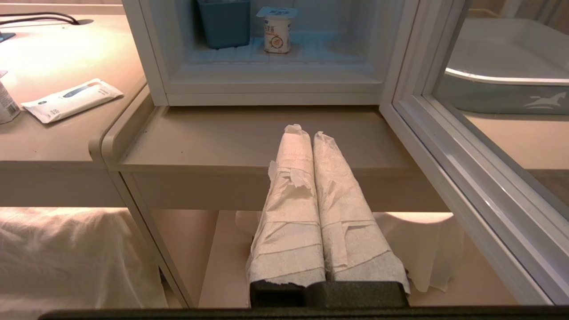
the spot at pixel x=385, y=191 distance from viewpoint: 15.6 in
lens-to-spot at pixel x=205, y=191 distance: 15.7 in
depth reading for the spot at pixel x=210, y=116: 17.4 in
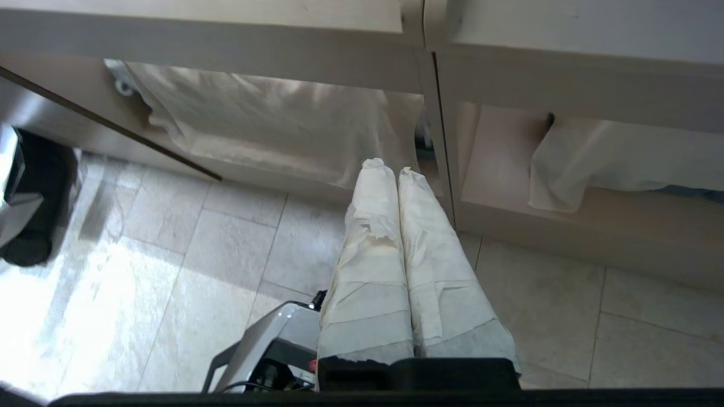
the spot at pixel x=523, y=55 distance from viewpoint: 9.4 in
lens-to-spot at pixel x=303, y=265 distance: 44.4 in
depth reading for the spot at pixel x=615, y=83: 9.6 in
